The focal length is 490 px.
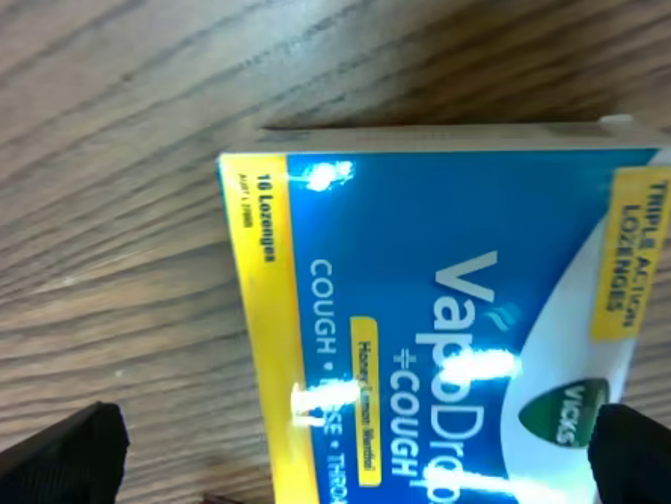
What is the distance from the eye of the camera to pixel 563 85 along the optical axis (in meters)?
0.101

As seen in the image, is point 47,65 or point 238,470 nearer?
point 47,65

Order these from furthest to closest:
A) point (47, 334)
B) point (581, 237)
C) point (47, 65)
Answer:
point (47, 334)
point (47, 65)
point (581, 237)

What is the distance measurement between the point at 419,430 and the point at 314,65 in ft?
0.271

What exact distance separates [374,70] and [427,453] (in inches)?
3.36

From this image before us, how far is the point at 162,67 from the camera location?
0.358ft

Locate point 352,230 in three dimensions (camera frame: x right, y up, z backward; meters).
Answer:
(0.003, 0.004, -0.089)

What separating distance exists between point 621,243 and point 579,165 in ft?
0.055

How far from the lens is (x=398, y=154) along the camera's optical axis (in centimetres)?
8.3

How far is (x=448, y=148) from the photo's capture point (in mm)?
83

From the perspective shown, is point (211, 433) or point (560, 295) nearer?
point (560, 295)

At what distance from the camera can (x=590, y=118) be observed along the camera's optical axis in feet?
0.338

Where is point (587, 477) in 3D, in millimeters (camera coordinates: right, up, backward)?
(57, -51, -108)

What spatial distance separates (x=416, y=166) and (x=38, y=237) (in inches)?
4.22

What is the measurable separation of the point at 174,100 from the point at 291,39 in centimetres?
3.1

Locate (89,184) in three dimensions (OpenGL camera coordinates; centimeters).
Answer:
(-6.2, 1.7, -12.4)

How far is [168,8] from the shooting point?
103 millimetres

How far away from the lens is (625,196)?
0.080m

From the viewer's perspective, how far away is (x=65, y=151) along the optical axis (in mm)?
121

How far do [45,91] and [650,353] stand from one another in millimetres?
166

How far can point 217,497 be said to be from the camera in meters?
0.176

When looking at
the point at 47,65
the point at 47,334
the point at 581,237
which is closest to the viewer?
the point at 581,237

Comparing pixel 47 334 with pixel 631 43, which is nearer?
pixel 631 43
